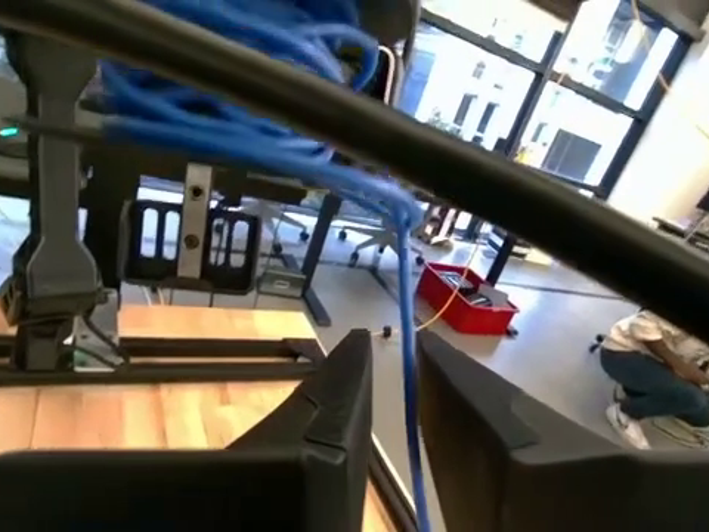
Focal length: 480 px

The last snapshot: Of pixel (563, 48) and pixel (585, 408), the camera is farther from pixel (563, 48).
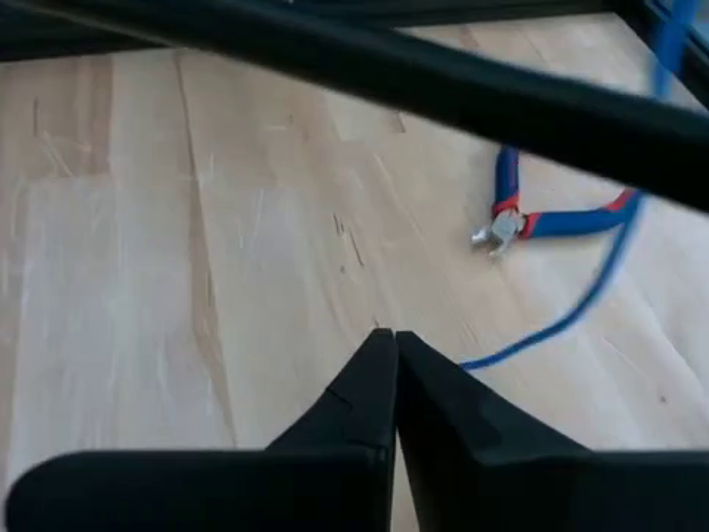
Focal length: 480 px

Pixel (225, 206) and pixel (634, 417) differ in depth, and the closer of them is pixel (634, 417).
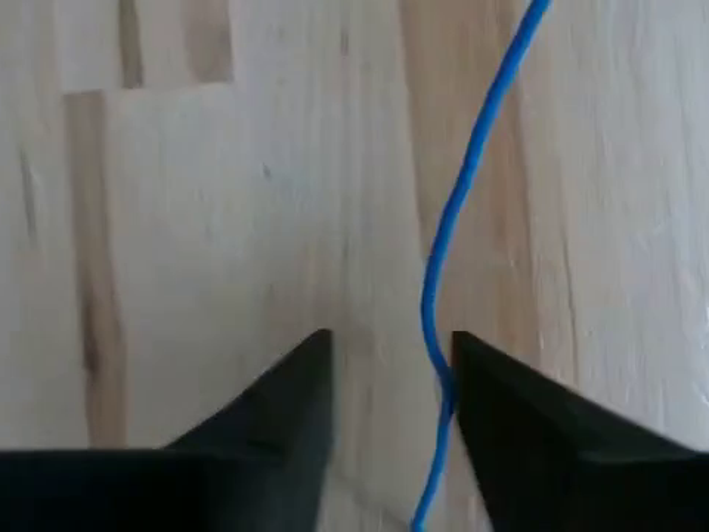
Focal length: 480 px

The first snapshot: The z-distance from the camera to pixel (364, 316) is 9 feet.
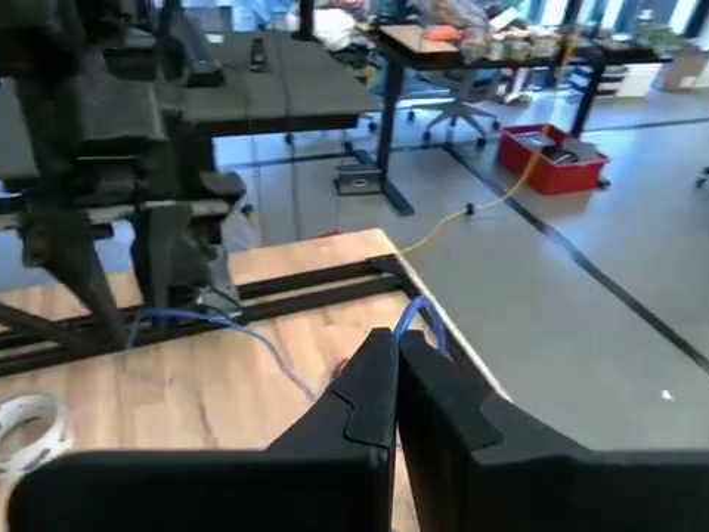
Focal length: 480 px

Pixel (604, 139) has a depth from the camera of 12 feet.
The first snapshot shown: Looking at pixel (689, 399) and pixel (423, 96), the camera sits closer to pixel (689, 399).
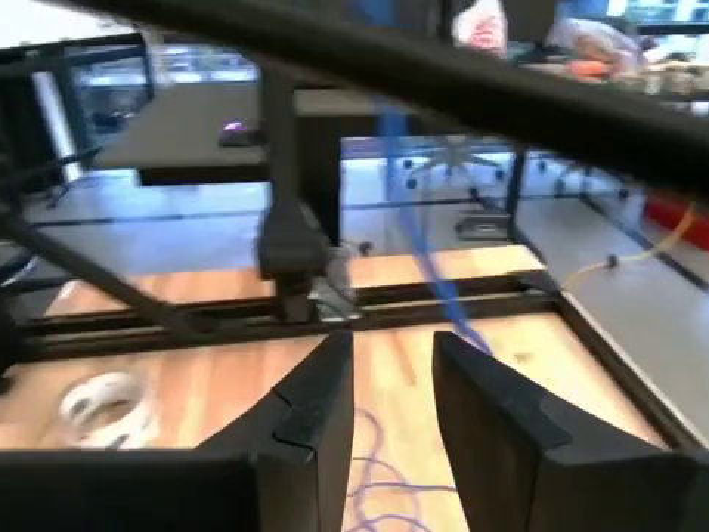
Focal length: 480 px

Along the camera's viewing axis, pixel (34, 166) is 8 feet out.
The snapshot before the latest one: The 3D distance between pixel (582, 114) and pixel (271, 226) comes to 7 feet.
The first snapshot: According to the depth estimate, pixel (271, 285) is 9 feet from the camera.
